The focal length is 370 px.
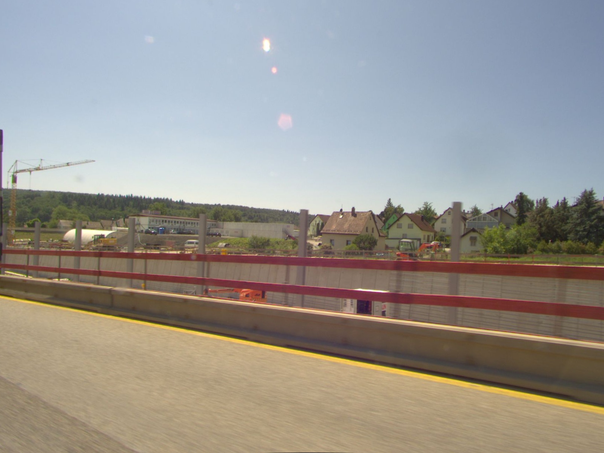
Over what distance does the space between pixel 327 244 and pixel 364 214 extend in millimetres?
9369

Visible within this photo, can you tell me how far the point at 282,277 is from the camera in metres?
39.3

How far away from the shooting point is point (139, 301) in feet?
23.4

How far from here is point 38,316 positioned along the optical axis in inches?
286

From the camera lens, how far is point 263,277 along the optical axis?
133 ft

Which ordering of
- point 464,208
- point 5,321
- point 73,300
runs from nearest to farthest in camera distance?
point 5,321 → point 73,300 → point 464,208

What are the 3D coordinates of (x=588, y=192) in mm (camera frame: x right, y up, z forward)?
(46450, 5317, 59372)

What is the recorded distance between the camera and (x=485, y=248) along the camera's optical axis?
4726 centimetres

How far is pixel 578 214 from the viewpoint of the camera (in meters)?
59.4

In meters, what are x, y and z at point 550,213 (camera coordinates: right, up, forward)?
(42.91, 2.08, 63.20)

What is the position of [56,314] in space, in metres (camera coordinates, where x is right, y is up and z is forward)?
(-4.87, -1.67, 7.40)

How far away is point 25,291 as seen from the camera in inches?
378

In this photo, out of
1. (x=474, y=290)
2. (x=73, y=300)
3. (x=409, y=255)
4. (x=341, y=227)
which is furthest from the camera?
(x=341, y=227)

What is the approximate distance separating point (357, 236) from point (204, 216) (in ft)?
169

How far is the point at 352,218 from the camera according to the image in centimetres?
7491

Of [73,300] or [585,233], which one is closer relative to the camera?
[73,300]

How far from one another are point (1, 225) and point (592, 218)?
71.0 metres

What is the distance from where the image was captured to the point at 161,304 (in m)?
6.78

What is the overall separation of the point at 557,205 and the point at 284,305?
5700 cm

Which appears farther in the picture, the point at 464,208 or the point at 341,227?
the point at 341,227

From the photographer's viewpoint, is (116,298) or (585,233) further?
(585,233)

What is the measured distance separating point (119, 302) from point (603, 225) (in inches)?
2735

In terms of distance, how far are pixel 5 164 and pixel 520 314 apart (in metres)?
30.4
